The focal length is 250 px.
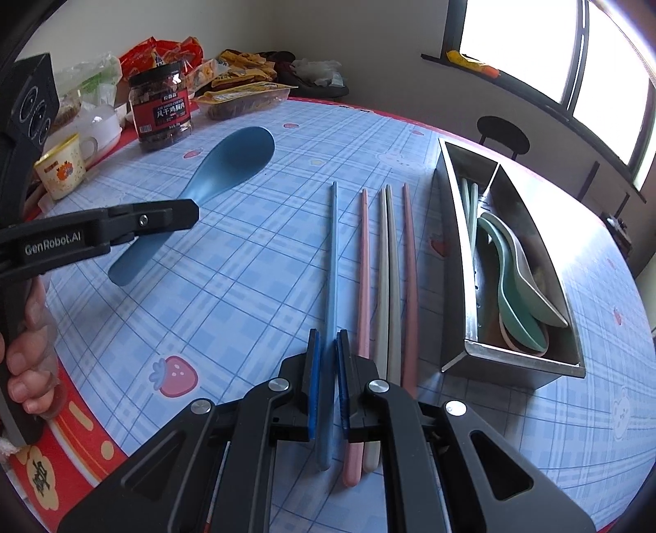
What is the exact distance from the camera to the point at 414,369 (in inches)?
4.75

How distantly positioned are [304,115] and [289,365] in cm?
45.1

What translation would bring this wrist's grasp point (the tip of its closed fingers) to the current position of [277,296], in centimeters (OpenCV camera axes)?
(-3.0, -2.3, 2.0)

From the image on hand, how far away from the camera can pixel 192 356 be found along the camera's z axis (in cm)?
11.9

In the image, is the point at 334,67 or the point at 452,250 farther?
the point at 334,67

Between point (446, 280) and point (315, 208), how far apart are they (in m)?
0.12

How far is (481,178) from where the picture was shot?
275 millimetres

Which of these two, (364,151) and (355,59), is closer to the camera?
(364,151)

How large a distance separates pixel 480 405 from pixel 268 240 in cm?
17.7

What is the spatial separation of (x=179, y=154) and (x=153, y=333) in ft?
0.90

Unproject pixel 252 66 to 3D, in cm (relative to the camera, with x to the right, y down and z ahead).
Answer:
(-29.6, -82.5, 72.7)

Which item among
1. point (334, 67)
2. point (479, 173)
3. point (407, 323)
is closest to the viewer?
point (407, 323)

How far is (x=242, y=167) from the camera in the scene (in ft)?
0.53

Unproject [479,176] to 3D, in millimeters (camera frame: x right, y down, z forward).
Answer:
(204, -129, 274)

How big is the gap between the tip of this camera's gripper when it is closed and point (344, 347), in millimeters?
24

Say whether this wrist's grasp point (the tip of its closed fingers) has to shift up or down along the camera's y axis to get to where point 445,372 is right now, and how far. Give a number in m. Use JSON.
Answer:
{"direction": "down", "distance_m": 0.019}

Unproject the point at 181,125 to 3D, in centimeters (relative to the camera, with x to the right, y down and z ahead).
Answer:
(-22.9, -23.3, 30.1)

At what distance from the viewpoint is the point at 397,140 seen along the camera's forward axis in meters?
0.34

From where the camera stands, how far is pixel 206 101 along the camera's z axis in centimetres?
34.1

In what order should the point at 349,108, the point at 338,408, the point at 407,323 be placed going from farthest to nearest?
the point at 349,108 → the point at 407,323 → the point at 338,408

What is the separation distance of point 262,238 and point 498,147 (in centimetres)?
119.9

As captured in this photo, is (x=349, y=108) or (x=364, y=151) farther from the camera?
(x=349, y=108)

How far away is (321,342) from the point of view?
132 mm

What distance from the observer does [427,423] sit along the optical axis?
65mm

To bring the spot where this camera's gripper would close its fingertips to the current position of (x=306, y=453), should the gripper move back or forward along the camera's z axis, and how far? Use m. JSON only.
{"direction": "back", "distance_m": 0.035}

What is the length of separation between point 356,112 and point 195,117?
34.1 cm

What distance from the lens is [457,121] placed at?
905 millimetres
